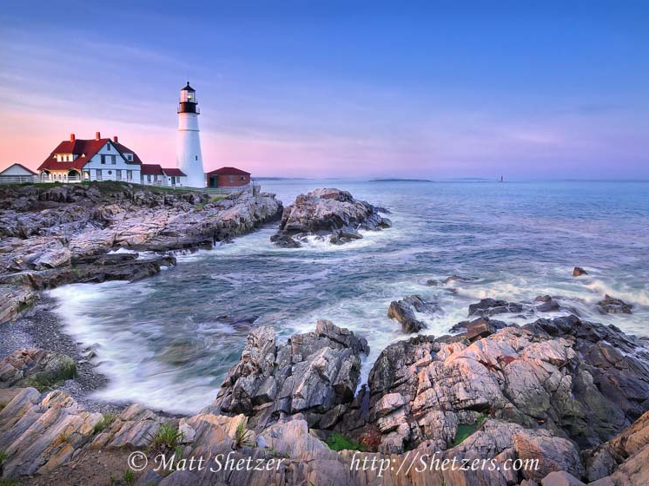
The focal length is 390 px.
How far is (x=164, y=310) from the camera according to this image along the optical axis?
64.0ft

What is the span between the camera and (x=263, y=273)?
2701cm

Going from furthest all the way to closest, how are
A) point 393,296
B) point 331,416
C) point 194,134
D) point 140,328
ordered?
point 194,134 → point 393,296 → point 140,328 → point 331,416

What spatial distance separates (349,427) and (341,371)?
6.54 ft

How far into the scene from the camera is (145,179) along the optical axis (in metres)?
60.7

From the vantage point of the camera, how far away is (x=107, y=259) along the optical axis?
27.0 meters

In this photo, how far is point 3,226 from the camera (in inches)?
1267

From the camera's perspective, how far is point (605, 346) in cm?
1288

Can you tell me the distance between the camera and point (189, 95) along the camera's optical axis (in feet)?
203

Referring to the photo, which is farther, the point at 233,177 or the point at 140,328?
the point at 233,177

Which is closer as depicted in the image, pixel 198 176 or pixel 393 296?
pixel 393 296

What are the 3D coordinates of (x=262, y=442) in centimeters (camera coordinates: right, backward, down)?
(-115, -729, 372)

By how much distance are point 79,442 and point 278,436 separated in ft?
11.7

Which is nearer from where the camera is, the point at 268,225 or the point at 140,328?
the point at 140,328

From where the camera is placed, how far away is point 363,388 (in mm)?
11682

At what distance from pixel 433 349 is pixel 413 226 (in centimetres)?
3962

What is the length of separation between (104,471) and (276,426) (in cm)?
303

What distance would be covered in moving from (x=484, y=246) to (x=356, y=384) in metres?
28.2

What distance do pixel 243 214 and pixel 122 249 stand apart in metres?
14.3

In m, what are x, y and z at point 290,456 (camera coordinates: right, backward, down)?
(-0.59, -6.84, 3.75)

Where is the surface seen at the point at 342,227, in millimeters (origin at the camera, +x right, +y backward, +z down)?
(2017, -42469, -1652)

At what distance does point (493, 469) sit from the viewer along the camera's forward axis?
6.43 m

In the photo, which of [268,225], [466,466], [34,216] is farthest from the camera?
[268,225]
